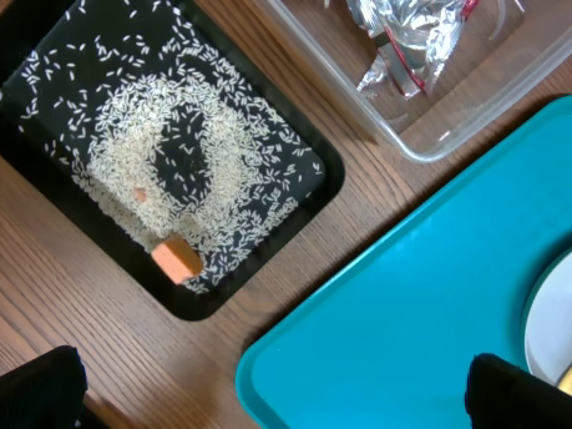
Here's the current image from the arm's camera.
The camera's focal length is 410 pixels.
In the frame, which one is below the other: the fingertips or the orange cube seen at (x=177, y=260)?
the fingertips
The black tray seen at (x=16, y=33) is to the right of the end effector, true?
no
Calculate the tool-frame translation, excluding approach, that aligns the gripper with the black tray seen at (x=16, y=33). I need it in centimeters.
left 20.1 centimeters, up 6.9 centimeters
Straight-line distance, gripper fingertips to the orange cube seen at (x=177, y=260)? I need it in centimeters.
about 24.1 centimeters
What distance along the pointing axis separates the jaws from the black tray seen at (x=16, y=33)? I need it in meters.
about 0.272 meters
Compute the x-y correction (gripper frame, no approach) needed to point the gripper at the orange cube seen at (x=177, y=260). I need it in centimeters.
left 7.9 centimeters, down 9.5 centimeters
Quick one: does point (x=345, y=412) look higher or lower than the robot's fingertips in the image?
lower
